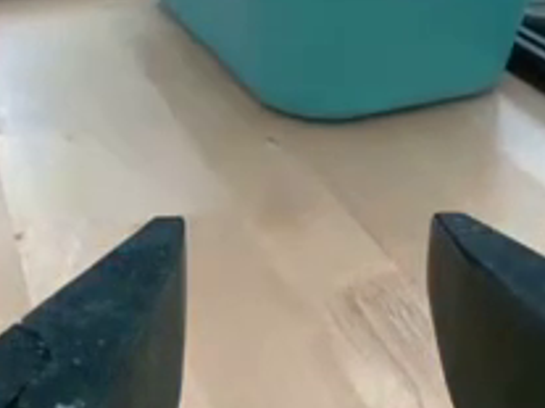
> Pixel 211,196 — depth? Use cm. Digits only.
38.3
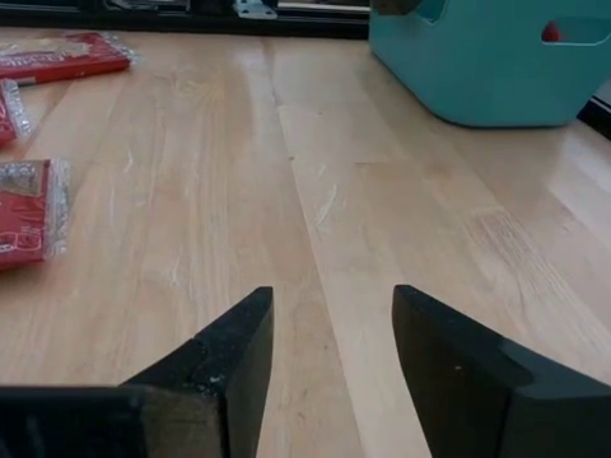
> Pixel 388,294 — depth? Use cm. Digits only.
21.5
